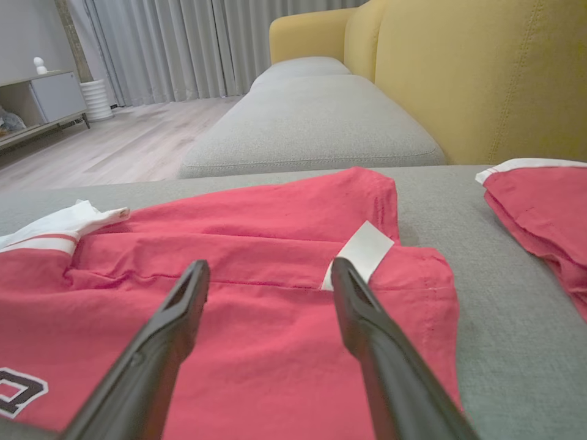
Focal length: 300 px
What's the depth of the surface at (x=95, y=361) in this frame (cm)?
Maybe 16.0 cm.
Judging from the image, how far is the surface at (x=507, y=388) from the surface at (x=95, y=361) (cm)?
22.5 cm
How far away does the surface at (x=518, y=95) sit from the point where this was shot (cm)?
48.8 cm from the camera.
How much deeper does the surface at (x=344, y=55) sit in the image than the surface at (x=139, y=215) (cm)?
That's about 217.4 cm.
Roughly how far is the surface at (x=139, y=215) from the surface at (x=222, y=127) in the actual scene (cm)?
Approximately 53.7 cm.
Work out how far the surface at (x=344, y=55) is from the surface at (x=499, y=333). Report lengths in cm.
Straight line: 262.4 cm.
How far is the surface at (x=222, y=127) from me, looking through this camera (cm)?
It's roughly 74.6 cm from the lens.
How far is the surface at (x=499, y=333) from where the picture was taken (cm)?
The depth is 17.9 cm.
